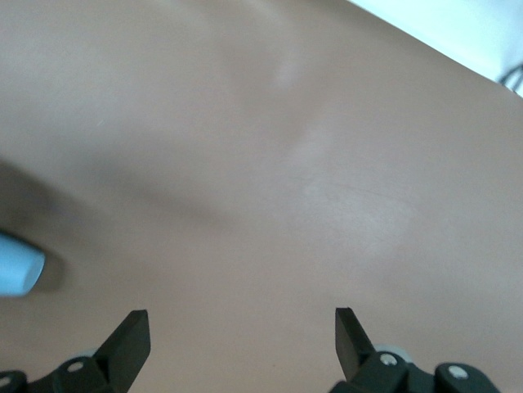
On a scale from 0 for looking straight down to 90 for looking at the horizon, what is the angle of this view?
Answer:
7 deg
